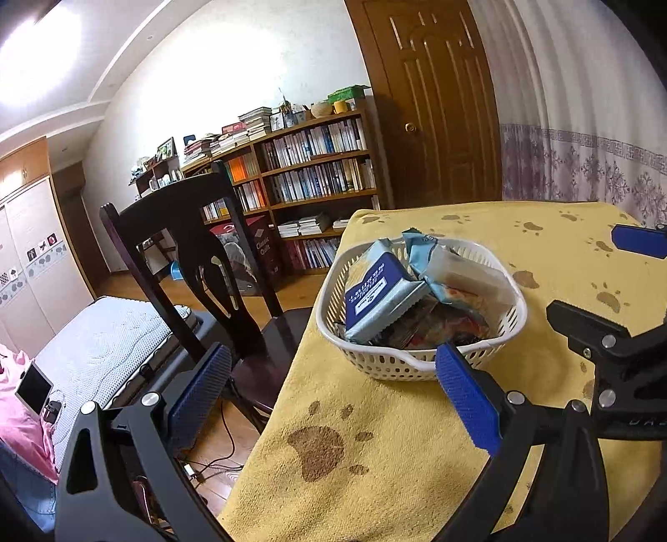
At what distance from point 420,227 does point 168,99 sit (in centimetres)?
283.9

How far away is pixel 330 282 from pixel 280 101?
190.5cm

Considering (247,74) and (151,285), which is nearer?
(151,285)

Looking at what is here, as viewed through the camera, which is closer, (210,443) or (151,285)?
(151,285)

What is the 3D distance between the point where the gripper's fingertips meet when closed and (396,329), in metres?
0.067

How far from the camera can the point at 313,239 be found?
190.1 cm

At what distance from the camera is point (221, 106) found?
1705 mm

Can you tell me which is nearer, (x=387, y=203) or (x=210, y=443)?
(x=210, y=443)

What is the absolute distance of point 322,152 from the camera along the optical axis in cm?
156.6

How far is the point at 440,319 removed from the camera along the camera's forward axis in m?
0.175

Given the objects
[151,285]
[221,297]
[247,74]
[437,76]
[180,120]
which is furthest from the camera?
[180,120]

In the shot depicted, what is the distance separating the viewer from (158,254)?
2800 mm

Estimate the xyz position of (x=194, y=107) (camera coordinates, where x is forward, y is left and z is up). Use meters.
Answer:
(1.768, 1.273, 1.544)

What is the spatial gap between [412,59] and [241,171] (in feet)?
5.001

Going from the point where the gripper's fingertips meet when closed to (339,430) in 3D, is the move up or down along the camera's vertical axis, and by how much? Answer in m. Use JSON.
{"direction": "down", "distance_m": 0.082}

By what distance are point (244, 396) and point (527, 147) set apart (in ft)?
5.464

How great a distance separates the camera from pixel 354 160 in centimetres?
150.6

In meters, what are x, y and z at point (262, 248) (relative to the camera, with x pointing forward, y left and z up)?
(1.807, 0.497, 0.181)

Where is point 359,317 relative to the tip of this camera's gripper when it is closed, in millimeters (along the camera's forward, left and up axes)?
(31, -19, 6)

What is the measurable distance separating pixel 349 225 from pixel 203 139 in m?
1.841

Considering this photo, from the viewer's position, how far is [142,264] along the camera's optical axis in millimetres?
434

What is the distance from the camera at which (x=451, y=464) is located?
4.91 inches

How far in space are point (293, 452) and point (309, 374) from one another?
3.07 inches

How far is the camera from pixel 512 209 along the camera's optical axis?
46.0cm

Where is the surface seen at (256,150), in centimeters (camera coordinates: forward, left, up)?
(161.7, 53.1, 87.0)

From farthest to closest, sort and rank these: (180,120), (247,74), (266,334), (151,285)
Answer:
(180,120)
(247,74)
(266,334)
(151,285)

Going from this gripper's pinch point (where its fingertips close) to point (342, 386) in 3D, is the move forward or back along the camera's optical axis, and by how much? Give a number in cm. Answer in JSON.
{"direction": "forward", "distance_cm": 7.0}
